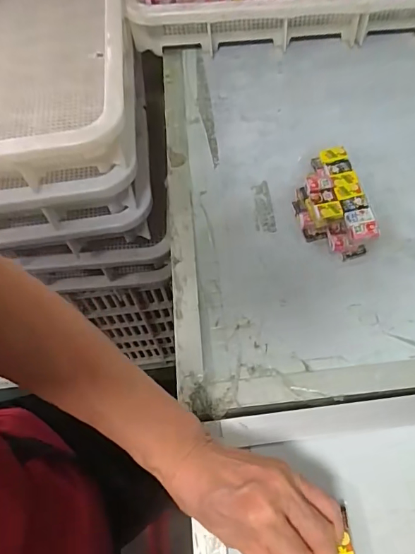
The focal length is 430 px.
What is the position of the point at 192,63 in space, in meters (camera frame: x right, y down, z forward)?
(-0.018, -0.292, 0.647)

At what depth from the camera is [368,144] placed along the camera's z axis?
523mm

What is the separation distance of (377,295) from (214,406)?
0.623ft

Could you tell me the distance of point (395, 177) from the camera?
493 millimetres

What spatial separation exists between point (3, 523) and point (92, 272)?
44.3 cm

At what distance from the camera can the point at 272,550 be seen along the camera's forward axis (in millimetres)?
243

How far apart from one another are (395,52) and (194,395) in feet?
1.84

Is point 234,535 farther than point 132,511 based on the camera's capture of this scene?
No

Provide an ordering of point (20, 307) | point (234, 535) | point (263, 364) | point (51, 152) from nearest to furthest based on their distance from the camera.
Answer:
point (234, 535), point (20, 307), point (263, 364), point (51, 152)

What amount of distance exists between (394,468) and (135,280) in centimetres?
47.0

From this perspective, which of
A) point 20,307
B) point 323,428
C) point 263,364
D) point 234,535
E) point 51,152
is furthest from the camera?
point 51,152

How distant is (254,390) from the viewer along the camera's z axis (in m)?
0.36

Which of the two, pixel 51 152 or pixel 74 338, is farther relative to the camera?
pixel 51 152

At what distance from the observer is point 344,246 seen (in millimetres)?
417

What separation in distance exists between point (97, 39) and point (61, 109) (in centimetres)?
12.4

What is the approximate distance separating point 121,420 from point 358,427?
0.19 m

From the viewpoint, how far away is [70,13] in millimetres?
672

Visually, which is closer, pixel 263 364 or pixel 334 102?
pixel 263 364

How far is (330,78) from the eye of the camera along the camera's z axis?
0.61 m

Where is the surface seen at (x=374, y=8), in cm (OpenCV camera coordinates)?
(21.7, -33.8, 58.3)

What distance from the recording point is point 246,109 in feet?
1.89

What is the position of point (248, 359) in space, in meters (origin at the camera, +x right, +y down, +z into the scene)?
(0.039, 0.078, 0.383)

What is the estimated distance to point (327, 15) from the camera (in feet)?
2.02
